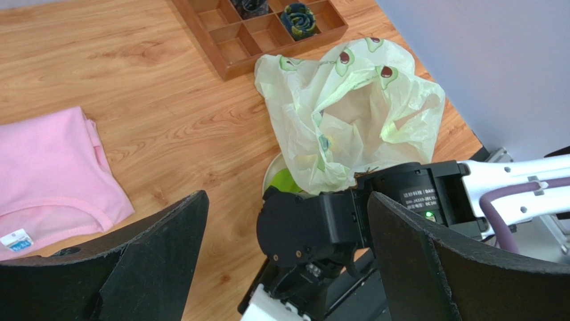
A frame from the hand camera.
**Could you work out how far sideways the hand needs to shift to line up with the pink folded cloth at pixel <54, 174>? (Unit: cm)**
left by 35.1

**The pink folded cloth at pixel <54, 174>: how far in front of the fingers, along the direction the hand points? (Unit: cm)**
17.7

